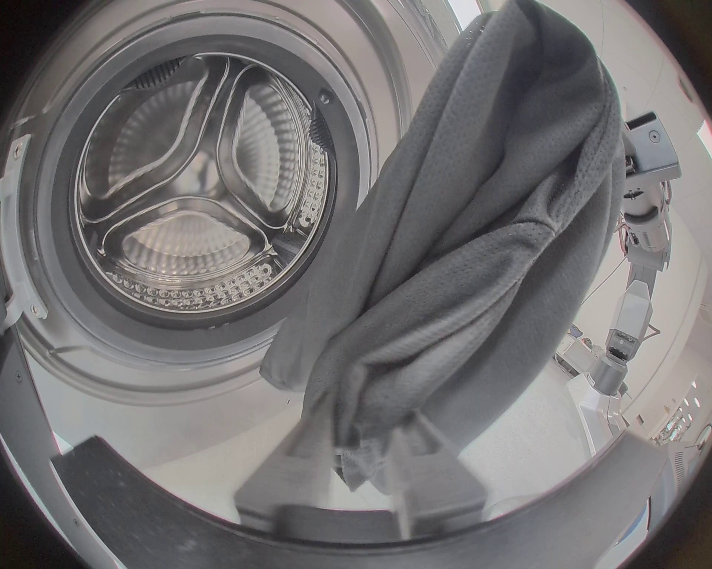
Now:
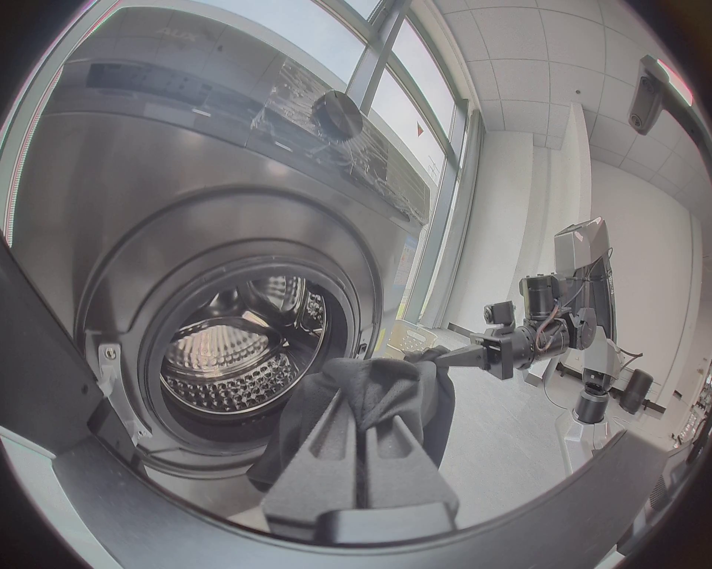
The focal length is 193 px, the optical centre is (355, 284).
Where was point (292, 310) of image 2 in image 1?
[283, 210]
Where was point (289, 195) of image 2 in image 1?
out of view
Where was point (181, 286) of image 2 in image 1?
moved
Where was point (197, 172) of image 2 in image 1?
out of view
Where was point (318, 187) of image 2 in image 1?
out of view
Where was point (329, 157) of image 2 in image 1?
out of view
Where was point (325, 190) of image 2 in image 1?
out of view
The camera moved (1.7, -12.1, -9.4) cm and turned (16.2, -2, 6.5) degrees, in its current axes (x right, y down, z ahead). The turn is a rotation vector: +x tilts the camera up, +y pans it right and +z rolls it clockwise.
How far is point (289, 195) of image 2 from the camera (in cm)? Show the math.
In image 1: out of view, so can't triangulate
Estimated depth: about 18.1 cm
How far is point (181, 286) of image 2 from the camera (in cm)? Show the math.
In image 1: it moved, so can't triangulate
Estimated depth: about 13.5 cm
